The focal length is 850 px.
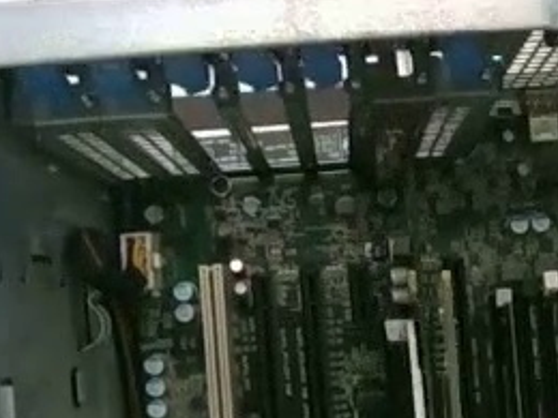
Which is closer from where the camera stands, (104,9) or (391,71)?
(104,9)

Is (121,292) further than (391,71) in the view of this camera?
Yes

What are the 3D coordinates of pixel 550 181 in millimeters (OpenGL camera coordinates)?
(119, 13, -364)

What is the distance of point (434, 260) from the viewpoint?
1.193 feet

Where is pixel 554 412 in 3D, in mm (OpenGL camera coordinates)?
(118, -88, -349)

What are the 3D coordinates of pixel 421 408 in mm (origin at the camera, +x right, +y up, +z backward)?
(59, -83, -343)

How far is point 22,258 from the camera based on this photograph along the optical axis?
0.902ft

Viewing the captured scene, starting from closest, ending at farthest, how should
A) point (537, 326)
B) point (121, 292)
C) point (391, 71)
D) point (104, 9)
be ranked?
1. point (104, 9)
2. point (391, 71)
3. point (121, 292)
4. point (537, 326)

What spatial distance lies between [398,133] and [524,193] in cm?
9.0

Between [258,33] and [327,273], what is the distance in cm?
16.0

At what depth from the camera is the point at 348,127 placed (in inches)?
12.00

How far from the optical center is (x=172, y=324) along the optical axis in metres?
0.368

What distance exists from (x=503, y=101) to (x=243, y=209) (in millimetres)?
119

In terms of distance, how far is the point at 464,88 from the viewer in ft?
0.862

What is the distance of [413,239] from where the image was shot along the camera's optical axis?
367 mm

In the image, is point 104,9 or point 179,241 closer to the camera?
point 104,9

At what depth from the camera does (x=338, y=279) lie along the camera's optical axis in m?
0.366

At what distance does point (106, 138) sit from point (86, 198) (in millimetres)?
57

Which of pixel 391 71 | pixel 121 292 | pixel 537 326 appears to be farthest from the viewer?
pixel 537 326

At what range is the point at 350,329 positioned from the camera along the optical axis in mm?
362

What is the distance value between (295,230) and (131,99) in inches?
4.83

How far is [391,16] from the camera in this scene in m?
0.225

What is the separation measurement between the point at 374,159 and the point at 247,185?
0.206 feet
